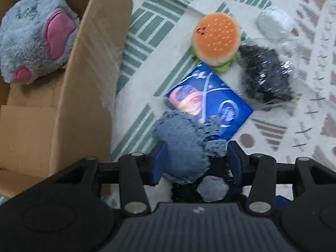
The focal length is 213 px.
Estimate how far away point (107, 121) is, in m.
0.160
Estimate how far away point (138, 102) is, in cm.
20.8
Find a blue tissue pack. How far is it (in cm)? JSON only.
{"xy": [208, 104], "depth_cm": 19.6}
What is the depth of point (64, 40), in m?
0.182
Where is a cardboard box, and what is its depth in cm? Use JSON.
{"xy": [91, 64], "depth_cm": 13.0}
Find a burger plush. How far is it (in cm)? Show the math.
Pixel: (217, 38)
Endpoints: (195, 27), (237, 51)
Span in pixels = sqrt((237 - 195)**2 + (51 - 27)**2) = 48 px
Real span ~ 5.1 cm
Distance = focal length * real span / span in pixels = 213 * 5.1 / 48 = 22.6 cm
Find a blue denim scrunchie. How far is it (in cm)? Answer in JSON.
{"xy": [183, 147], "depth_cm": 17.6}
